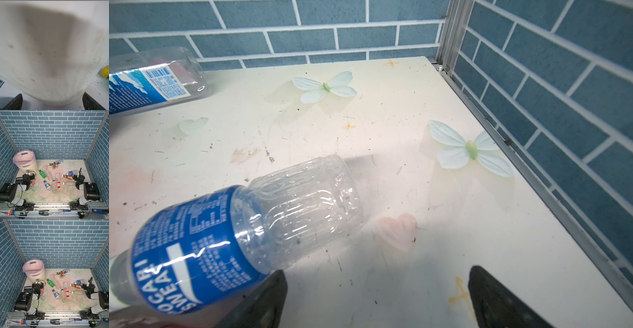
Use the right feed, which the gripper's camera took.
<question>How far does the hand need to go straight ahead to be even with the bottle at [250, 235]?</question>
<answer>1.8 centimetres or so.</answer>
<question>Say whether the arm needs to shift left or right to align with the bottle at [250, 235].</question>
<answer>left</answer>
